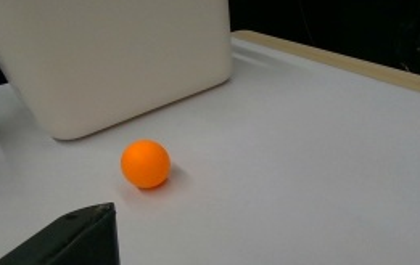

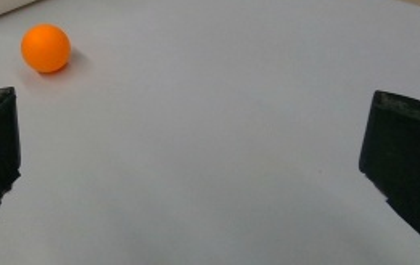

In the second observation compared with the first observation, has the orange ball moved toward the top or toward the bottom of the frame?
Toward the top.
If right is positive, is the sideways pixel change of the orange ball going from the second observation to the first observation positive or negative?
Positive.
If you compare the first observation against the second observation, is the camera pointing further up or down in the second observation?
Down.
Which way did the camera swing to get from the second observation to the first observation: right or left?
Left.
